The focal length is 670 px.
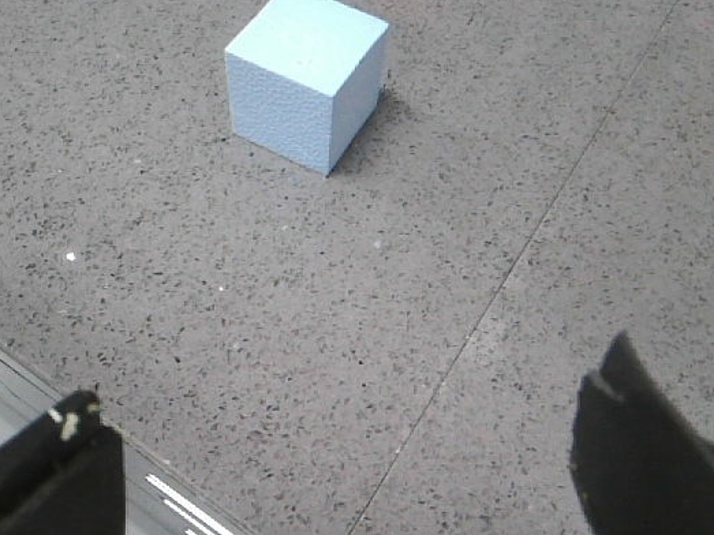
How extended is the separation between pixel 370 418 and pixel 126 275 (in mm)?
133

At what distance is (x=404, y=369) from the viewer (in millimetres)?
305

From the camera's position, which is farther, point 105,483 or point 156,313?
point 156,313

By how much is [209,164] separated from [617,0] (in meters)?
0.297

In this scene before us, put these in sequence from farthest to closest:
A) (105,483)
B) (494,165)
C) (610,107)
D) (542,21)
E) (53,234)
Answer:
(542,21), (610,107), (494,165), (53,234), (105,483)

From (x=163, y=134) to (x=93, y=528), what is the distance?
0.287 meters

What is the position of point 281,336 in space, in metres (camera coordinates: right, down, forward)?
(-0.034, 0.032, 0.307)

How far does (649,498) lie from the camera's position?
9.3cm

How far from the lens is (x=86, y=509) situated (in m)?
0.102

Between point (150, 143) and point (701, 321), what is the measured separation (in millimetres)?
291

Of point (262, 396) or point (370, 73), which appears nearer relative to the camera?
point (262, 396)

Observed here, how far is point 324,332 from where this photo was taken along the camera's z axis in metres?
0.311

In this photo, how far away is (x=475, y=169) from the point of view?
368 millimetres

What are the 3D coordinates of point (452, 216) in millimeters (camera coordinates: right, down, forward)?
(50, -27, 351)

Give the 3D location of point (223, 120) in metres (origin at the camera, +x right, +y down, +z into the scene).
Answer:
(-0.074, -0.082, 0.370)

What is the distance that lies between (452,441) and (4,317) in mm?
206

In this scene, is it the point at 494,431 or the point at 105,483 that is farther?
the point at 494,431

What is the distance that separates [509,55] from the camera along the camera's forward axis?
1.369 ft

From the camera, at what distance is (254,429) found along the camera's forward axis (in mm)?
285

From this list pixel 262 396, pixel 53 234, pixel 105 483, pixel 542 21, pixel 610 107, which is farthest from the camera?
pixel 542 21

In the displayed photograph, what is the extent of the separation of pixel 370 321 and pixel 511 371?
67 millimetres

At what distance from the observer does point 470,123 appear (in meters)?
0.385

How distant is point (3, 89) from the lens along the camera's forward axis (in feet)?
1.197
